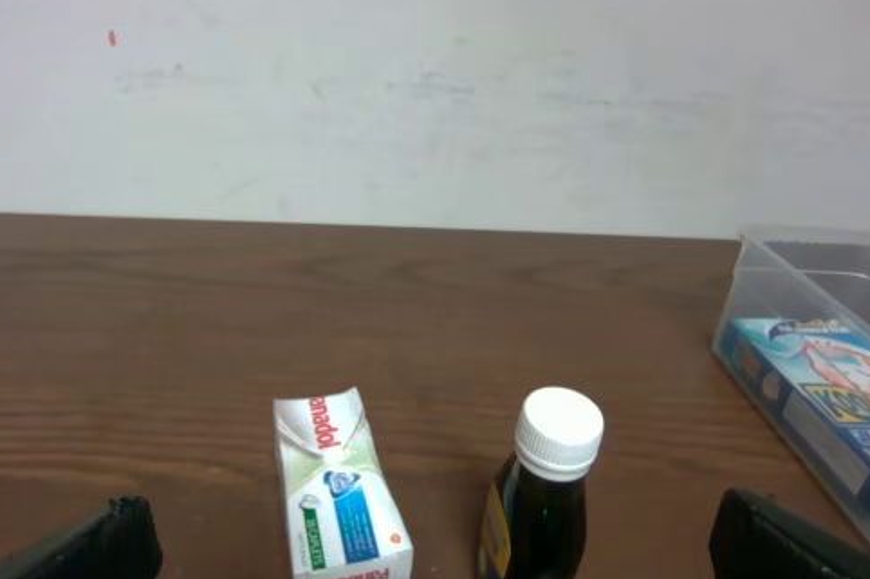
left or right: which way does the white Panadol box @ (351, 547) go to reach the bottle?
right

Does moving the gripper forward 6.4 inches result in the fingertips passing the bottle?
Yes

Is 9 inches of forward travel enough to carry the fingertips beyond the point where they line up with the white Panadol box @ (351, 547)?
Yes

